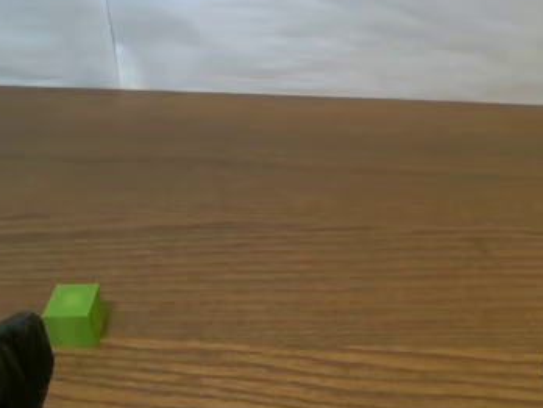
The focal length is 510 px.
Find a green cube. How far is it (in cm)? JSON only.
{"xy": [75, 314], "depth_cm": 29.6}
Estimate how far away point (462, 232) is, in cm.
41.0
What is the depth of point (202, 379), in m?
0.288
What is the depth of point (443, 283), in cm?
36.0
